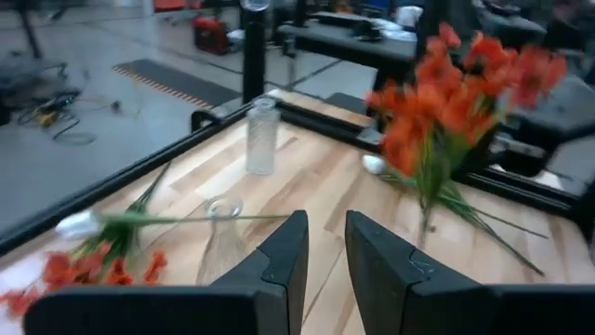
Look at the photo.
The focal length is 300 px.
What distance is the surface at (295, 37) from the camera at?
101.4cm
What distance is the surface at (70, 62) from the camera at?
306.1cm
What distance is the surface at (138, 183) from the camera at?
50.5cm
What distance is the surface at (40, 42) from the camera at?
333.2cm
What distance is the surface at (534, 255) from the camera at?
47.9cm
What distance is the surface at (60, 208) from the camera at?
41.9cm
